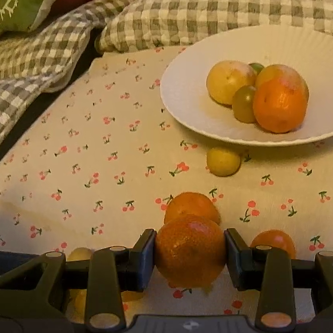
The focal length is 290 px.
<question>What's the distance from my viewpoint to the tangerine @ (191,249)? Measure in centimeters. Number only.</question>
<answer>12.1</answer>
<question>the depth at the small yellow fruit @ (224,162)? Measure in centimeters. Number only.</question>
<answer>23.1</answer>
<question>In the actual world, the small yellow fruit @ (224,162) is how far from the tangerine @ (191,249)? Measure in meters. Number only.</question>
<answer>0.120</answer>
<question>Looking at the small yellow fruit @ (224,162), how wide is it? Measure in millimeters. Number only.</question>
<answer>29</answer>
